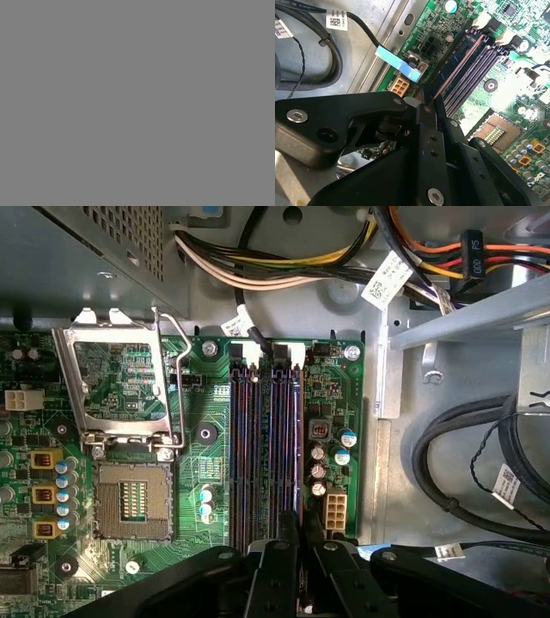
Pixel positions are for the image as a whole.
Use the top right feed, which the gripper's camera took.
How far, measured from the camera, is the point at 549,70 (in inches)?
5.92

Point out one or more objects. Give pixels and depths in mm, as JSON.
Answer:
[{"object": "ram", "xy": [453, 73], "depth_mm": 155}]

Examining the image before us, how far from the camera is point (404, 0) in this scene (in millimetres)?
155

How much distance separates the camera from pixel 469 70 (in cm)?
16.0

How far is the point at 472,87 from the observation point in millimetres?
167

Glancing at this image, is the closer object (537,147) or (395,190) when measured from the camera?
(395,190)

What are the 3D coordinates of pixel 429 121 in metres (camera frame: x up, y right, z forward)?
(-0.010, 0.009, 0.111)

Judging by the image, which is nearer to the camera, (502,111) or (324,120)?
(324,120)

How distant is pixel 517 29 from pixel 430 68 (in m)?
0.07

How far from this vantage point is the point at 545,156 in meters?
0.21

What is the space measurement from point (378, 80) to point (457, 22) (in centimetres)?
7.9

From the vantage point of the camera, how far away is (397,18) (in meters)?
0.16

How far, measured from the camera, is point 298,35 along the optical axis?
16.4cm

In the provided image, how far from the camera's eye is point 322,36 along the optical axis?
0.508 ft

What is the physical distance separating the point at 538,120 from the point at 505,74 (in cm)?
6.2

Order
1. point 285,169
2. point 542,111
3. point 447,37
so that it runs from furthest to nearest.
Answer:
point 542,111 → point 447,37 → point 285,169

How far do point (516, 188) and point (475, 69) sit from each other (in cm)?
9.6

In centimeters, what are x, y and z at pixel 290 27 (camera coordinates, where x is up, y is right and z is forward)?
(5.8, -9.4, 15.9)
